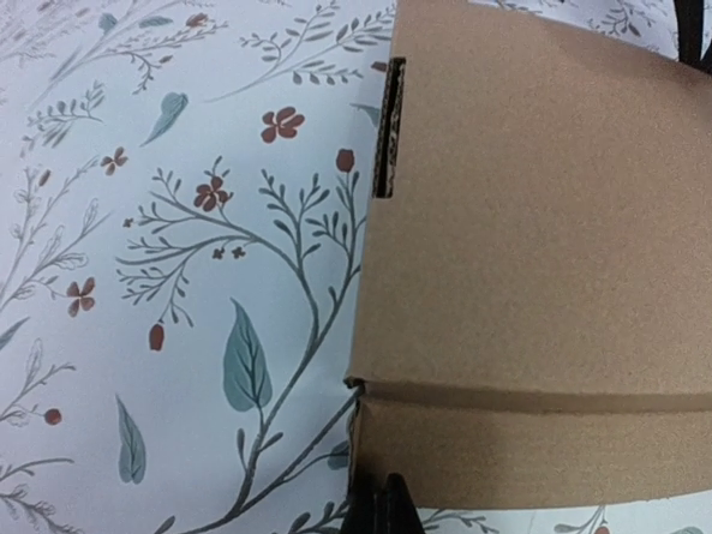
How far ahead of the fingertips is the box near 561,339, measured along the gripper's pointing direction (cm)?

0.6 cm

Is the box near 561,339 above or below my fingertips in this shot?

above

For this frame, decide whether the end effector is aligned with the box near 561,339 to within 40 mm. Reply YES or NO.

NO

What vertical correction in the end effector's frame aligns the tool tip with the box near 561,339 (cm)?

up by 4.2 cm

